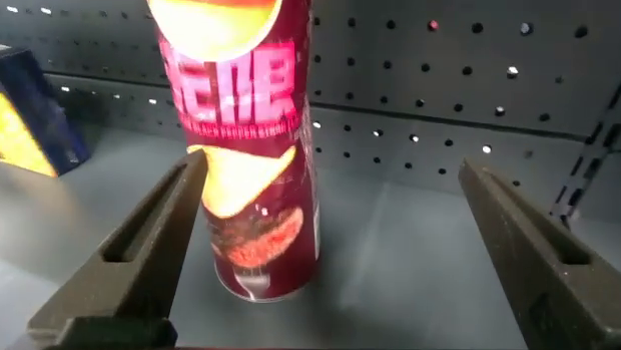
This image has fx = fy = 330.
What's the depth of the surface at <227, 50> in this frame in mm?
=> Roughly 100 mm.
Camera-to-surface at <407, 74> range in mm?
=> Roughly 217 mm.
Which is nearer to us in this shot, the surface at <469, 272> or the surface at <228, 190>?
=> The surface at <228, 190>.
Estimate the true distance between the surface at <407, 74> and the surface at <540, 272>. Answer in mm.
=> Roughly 167 mm.
